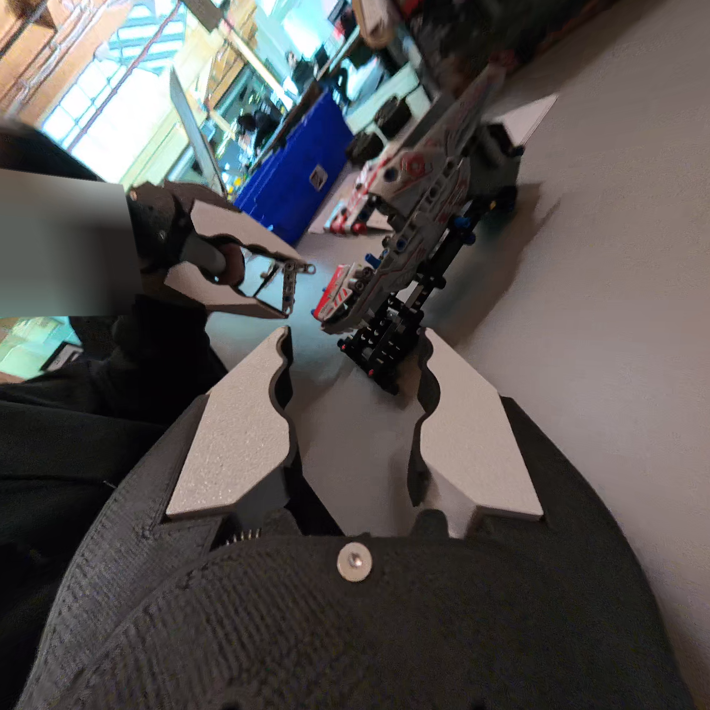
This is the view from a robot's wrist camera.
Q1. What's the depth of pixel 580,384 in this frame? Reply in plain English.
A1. Seen from the camera, pixel 580,384 lies at a depth of 129 millimetres.

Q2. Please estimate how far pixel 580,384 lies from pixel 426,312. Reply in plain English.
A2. The actual distance between pixel 580,384 and pixel 426,312 is close to 111 millimetres.

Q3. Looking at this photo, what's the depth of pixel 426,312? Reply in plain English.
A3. Looking through the camera, pixel 426,312 is about 221 millimetres away.

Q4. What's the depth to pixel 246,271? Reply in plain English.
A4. Looking through the camera, pixel 246,271 is about 826 millimetres away.

